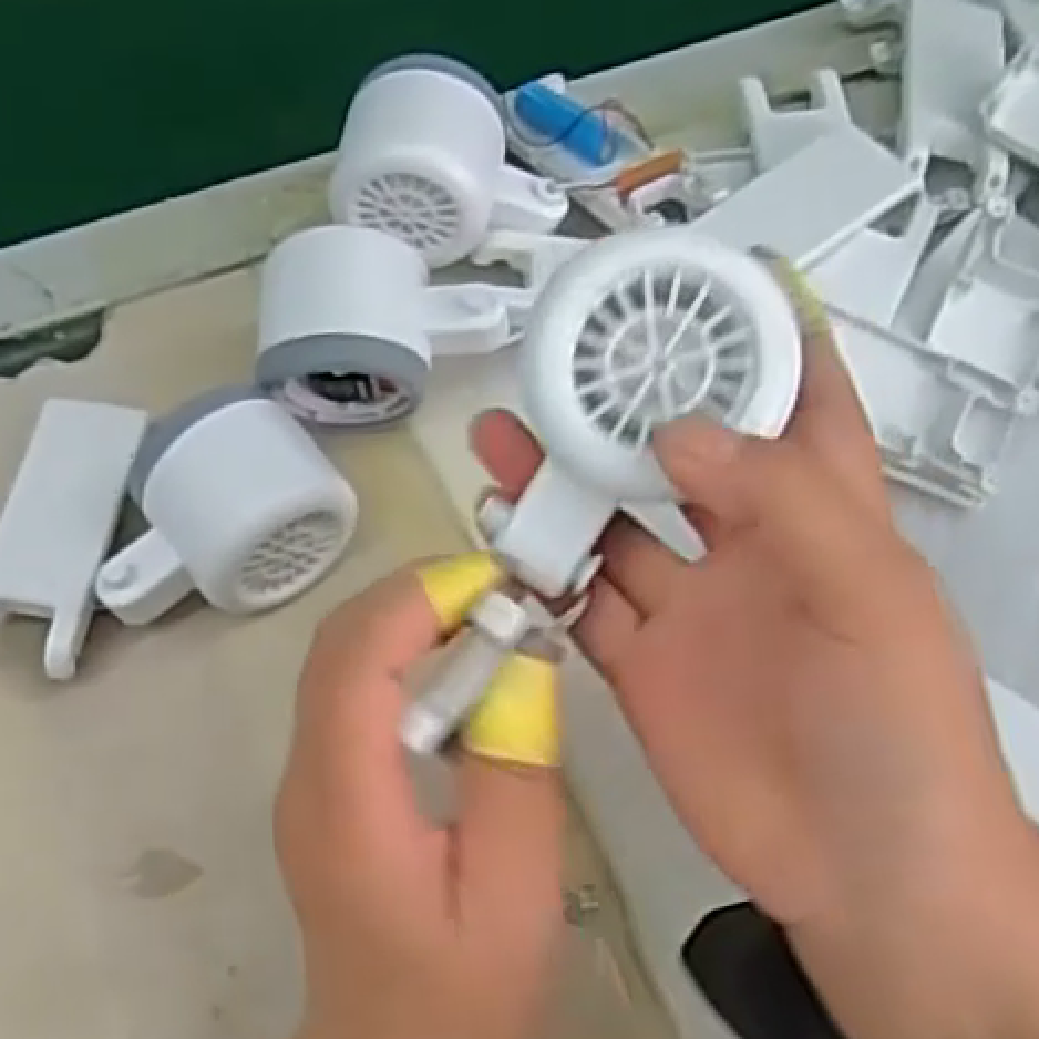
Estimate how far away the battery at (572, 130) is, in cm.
50.9
